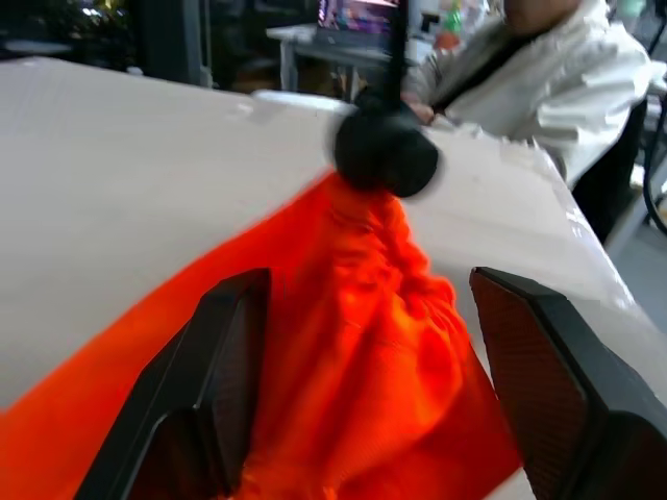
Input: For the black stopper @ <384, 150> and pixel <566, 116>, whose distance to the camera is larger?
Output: Pixel <566, 116>.
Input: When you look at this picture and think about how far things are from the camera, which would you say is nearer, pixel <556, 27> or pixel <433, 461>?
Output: Pixel <433, 461>.
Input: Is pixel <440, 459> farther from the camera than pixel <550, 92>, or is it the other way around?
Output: Pixel <550, 92>.
